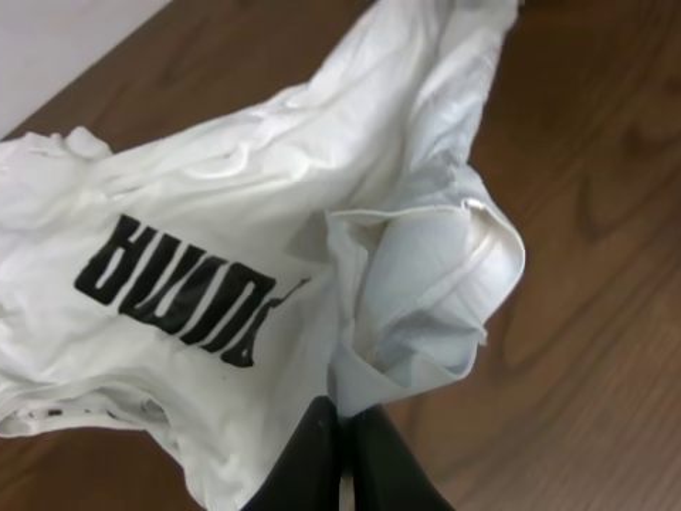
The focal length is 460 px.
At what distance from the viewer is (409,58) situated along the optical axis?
0.46m

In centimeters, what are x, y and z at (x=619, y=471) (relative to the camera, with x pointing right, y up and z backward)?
(18.6, -14.4, -30.1)

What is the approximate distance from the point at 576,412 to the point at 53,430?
41.1 cm

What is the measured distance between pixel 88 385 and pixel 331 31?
431 mm

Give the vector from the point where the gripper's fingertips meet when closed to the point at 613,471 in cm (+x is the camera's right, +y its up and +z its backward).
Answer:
(18.2, -11.1, -20.6)

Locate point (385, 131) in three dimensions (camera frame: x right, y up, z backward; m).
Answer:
(0.043, 0.119, -0.441)

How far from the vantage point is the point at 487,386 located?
0.34 meters

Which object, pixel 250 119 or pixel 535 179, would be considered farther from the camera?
pixel 250 119

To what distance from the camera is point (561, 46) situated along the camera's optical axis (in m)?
0.45

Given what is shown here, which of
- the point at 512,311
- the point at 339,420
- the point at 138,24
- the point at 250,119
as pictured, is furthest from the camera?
the point at 138,24

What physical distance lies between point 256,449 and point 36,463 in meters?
0.19

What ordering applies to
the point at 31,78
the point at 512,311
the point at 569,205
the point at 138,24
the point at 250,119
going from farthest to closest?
the point at 138,24
the point at 31,78
the point at 250,119
the point at 569,205
the point at 512,311

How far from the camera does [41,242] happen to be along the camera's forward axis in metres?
0.46

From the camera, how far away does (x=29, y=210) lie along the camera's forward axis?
1.568 ft

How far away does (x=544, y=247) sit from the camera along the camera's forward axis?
1.220ft

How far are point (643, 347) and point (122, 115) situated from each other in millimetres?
550

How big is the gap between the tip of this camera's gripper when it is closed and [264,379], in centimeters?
29.0

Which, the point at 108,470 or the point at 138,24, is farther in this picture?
the point at 138,24

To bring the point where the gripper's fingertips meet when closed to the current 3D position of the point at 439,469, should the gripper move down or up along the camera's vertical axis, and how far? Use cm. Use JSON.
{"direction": "down", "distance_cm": 11.6}

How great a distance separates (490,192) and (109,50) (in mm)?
490

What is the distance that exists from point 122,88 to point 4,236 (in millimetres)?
207

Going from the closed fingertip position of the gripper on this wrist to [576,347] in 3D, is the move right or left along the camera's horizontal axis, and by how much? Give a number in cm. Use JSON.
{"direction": "right", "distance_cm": 17.5}

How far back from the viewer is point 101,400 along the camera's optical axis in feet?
1.26

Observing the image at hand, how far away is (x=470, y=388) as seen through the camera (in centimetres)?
33.9

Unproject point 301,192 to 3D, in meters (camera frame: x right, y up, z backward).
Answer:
(-0.035, 0.057, -0.421)

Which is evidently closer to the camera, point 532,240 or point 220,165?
point 532,240

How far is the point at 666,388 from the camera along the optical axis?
1.036 feet
